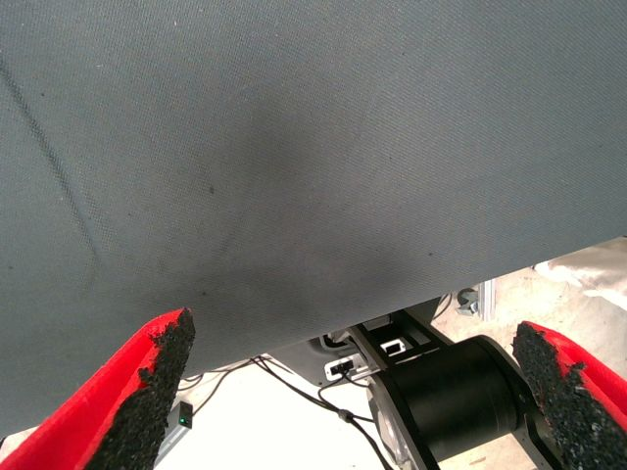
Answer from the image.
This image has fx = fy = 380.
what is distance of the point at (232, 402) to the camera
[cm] 131.6 cm
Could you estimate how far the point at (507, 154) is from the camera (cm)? 17.1 cm
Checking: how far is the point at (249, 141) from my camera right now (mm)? 140 mm
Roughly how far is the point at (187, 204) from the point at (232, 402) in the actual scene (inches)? 52.5 in
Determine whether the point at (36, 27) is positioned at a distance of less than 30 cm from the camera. yep
